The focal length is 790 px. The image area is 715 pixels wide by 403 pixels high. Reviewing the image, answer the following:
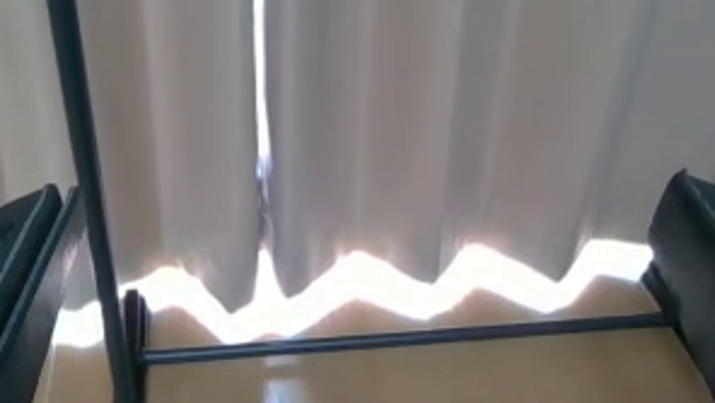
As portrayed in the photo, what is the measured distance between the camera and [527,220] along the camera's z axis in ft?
3.53

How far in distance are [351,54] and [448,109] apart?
12.7 cm

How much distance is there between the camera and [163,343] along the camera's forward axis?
101.7 cm

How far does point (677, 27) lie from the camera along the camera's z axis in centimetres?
95.5

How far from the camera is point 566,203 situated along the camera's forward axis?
3.418ft

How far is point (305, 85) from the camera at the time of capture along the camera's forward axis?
2.925 feet

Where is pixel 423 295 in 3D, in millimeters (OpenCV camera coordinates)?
(88, 128, 1100)

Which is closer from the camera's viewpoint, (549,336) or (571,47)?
(571,47)

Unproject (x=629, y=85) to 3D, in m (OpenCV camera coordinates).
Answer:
(0.314, -0.136, 0.960)

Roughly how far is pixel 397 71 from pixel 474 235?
0.957 feet

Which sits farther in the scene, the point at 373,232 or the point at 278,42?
the point at 373,232

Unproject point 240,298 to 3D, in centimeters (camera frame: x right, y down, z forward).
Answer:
(-15.5, 12.5, 103.6)

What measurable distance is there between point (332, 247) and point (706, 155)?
0.49 m

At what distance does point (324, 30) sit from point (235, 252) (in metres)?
0.30

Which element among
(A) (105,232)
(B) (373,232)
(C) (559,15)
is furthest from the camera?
(B) (373,232)

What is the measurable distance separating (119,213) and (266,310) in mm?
229

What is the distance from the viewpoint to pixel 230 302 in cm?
103.6

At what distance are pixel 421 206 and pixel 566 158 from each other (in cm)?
18.6

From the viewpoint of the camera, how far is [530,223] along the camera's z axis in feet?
3.54

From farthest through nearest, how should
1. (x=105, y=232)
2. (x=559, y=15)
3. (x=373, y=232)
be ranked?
(x=373, y=232), (x=559, y=15), (x=105, y=232)

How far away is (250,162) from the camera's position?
3.034 ft

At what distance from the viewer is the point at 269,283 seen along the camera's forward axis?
3.434 ft
